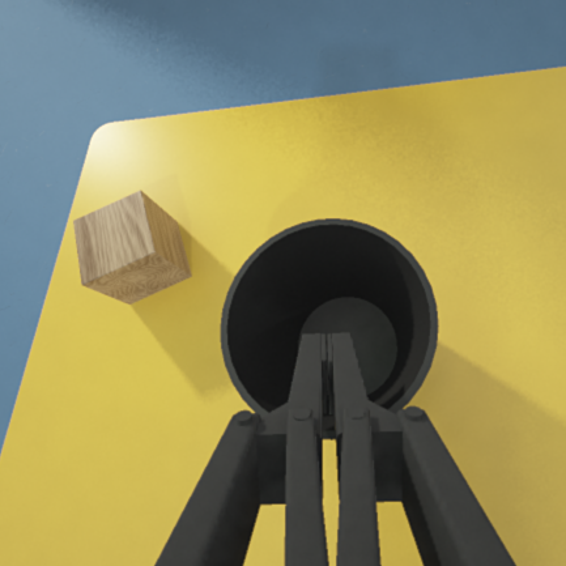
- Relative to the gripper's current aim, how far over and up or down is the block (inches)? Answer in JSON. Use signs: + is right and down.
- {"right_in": -4.4, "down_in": -1.1}
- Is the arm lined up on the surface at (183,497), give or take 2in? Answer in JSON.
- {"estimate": false}
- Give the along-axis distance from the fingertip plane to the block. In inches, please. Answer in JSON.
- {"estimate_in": 3.0}
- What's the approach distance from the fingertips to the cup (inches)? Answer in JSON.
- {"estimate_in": 3.1}
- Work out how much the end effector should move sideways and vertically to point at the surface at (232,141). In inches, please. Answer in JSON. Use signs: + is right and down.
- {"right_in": -2.8, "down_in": -3.6}
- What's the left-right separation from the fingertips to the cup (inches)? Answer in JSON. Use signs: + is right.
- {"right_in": 0.1}
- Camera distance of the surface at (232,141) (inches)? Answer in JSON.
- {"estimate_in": 12.2}
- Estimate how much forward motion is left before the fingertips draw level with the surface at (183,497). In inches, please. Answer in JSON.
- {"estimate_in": 1.4}
